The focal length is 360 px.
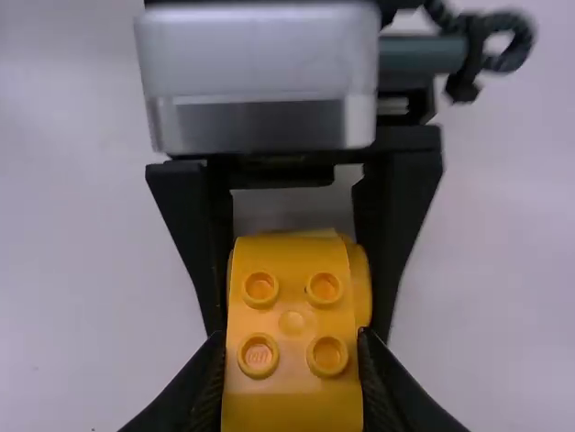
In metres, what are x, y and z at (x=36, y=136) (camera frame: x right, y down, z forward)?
(-0.157, -0.050, 0.224)

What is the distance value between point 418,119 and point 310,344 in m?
0.087

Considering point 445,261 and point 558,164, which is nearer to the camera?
point 445,261

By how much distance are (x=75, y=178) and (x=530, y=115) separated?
11.46 inches

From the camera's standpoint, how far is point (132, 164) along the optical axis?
21.2cm

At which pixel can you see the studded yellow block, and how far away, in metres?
[292, 311], 0.092 metres

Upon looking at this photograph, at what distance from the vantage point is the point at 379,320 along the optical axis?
135mm

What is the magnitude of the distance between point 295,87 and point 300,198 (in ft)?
0.397

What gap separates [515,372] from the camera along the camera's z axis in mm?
153

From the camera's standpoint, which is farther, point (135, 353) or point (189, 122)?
point (135, 353)

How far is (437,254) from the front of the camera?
7.20 inches

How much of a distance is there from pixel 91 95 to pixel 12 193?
0.085 m

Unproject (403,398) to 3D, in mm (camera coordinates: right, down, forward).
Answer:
(19, 31, 59)

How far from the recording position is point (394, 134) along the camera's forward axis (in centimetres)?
12.0

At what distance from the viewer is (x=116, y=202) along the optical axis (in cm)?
19.8

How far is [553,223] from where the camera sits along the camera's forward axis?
194mm

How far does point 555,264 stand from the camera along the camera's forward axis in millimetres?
180

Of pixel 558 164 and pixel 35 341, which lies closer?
pixel 35 341
